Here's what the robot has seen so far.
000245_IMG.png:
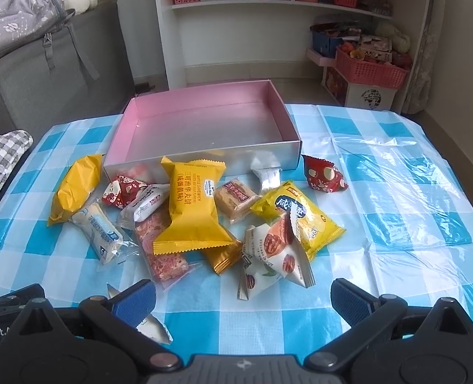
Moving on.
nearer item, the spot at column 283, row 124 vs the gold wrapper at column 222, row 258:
The gold wrapper at column 222, row 258
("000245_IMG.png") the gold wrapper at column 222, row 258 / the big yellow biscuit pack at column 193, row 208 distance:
5.7 cm
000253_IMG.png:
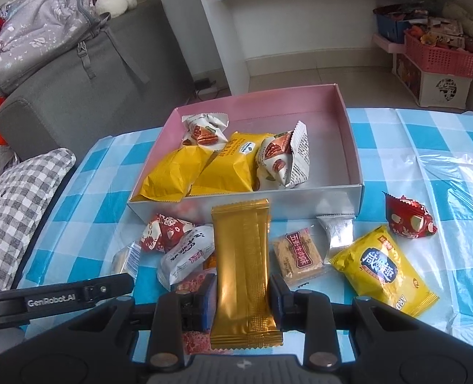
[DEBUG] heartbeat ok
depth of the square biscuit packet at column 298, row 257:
21.9 cm
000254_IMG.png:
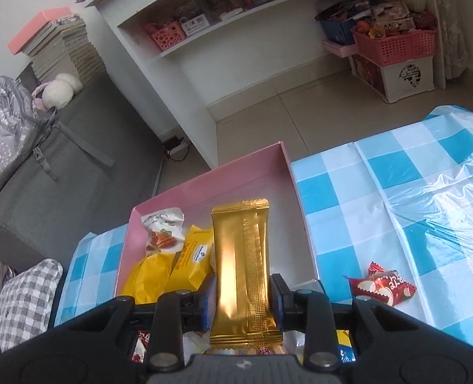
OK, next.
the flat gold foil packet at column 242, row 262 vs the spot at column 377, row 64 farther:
The spot at column 377, row 64
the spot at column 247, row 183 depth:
38.4 cm
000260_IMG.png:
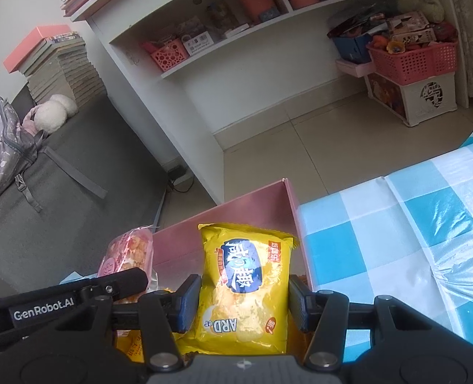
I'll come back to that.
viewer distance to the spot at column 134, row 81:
63.8 cm
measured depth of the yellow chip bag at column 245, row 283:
12.3 cm
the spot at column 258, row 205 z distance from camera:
26.2 cm
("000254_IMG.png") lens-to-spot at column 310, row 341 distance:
6.1 cm
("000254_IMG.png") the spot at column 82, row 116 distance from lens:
73.5 cm
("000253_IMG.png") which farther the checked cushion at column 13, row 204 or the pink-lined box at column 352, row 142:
The checked cushion
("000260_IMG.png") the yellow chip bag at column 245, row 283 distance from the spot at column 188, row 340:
3.9 cm
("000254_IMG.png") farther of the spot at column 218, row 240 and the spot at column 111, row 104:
The spot at column 111, row 104
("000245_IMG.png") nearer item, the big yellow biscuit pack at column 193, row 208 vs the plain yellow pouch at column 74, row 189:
The big yellow biscuit pack
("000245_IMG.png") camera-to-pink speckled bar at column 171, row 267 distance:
24.5 cm
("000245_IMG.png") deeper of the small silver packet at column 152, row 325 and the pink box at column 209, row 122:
The pink box
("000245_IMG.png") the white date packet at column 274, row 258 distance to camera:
21.2 cm
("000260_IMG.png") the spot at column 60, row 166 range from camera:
60.3 cm
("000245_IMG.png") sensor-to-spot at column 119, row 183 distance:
31.8 cm
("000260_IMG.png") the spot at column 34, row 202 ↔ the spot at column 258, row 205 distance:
52.4 cm
